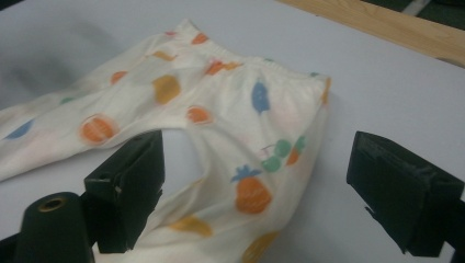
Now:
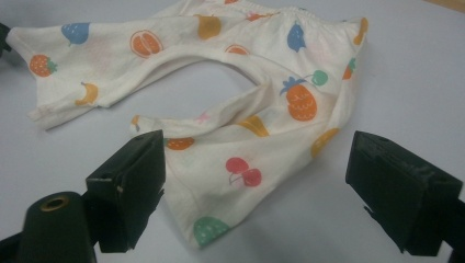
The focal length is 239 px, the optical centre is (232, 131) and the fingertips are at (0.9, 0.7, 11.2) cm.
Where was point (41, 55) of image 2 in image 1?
out of view
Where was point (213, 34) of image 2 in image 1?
[172, 95]
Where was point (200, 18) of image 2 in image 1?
[154, 83]
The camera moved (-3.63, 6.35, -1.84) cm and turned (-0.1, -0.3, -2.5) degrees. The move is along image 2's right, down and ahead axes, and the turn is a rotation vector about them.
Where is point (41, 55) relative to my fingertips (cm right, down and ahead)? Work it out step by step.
In image 1: out of view, so can't triangulate
Depth by eye ≈ 23.5 cm
Right of the camera ≈ -19.0 cm
Down from the camera ≈ -7.5 cm
From the fingertips = (right, down, depth) - fingertips = (-19.0, -7.5, 23.5) - (0.9, 0.7, 11.2) = (-19.9, -8.2, 12.3) cm
Would closing now pinch that exact spot? no
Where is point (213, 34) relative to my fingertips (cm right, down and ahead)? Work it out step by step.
In image 1: (172, 95)
Lens distortion: small
Corrected for the turn = (172, 95) rotated by (0.1, 0.3, 2.5) degrees = (175, 92)
Shift in y = 92 - 34 = 58 px
Pixels from centre = 92 - 131 = -39 px
Depth = (focal length × move down - pixels from centre × move ahead) / shift = (239 × 6.35 - (-39) × (-1.84)) / 58 = (1517.65 - 71.76) / 58 = 1445.89 / 58 = 24.9 cm
Right of the camera = (x - centre x) × depth / focal length = (213 - 232) × 24.9 / 239 = -2.0 cm
Down from the camera = (y - centre y) × depth / focal length = (34 - 131) × 24.9 / 239 = -10.1 cm
From the fingertips = (right, down, depth) - fingertips = (-2.0, -10.1, 24.9) - (0.9, 0.7, 11.2) = (-2.9, -10.8, 13.7) cm
Would closing now pinch that exact spot? no
